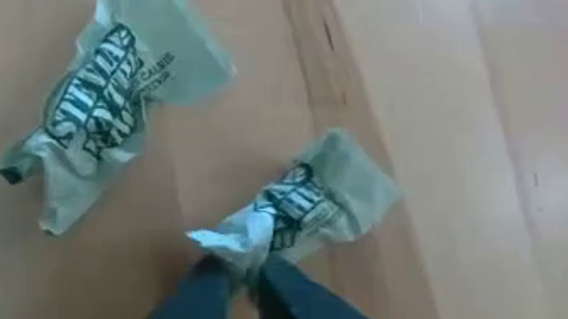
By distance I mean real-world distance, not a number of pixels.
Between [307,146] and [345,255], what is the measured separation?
0.026 m

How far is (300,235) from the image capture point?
10.8 centimetres

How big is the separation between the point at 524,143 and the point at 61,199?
118 mm

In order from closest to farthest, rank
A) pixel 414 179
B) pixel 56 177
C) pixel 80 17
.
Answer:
1. pixel 56 177
2. pixel 80 17
3. pixel 414 179

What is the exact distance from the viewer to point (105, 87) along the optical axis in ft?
0.331

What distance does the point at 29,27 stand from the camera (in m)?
0.109

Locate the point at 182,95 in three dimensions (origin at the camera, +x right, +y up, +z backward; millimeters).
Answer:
(-22, 13, -116)

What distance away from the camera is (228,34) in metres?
0.127

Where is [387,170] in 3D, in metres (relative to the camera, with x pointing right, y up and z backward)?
(0.024, -0.003, -0.135)

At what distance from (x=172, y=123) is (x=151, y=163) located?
0.033 feet

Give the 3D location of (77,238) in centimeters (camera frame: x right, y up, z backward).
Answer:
(-4.0, -1.5, -10.3)

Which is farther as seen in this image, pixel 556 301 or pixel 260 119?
pixel 556 301

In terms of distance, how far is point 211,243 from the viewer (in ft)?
0.312

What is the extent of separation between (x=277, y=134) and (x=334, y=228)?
26 millimetres

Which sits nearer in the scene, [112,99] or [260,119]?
[112,99]

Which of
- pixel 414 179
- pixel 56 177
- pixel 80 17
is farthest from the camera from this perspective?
pixel 414 179

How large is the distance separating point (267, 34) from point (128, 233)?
0.056 meters

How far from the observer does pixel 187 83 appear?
4.56 inches

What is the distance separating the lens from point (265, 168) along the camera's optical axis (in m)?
0.123

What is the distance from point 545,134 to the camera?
6.20 inches

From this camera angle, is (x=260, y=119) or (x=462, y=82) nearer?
(x=260, y=119)

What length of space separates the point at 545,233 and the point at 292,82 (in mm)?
76

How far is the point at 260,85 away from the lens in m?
0.127
